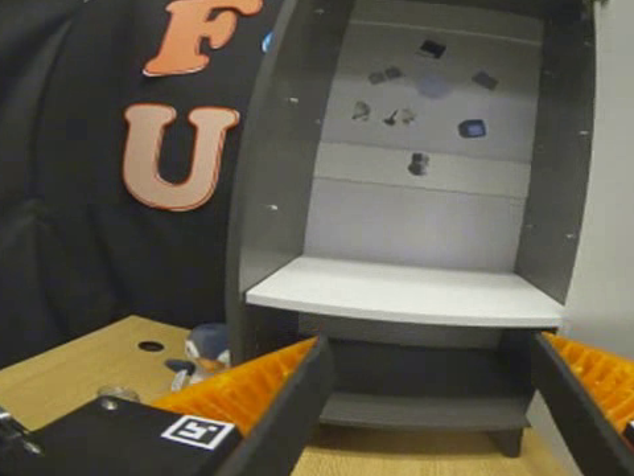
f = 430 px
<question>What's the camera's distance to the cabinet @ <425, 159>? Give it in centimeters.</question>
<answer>Roughly 75.1 centimeters</answer>
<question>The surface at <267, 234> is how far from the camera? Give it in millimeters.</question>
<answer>Roughly 574 millimeters</answer>
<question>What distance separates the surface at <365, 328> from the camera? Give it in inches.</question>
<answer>Roughly 35.1 inches</answer>
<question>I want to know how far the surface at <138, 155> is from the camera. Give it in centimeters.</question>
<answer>Roughly 104.4 centimeters</answer>
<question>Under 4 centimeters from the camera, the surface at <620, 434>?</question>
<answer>No</answer>
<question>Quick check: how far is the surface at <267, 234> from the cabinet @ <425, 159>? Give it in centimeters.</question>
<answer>Roughly 36.2 centimeters</answer>
